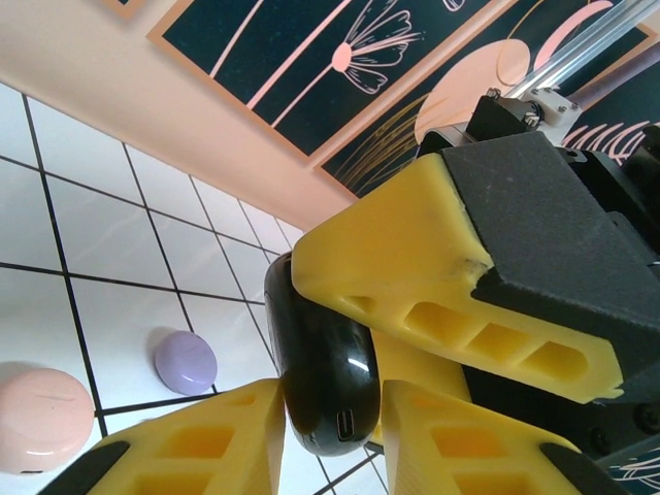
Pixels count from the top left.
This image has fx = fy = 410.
- which nearer the closed lilac case near (186, 361) vs the black charging case near (325, 371): The black charging case
- which farther the surface at (418, 410) vs the surface at (513, 104): The surface at (513, 104)
- nearer of the surface at (555, 235) and the surface at (302, 192): The surface at (555, 235)
- true distance the surface at (566, 276) to the black charging case near (325, 371): 46 mm
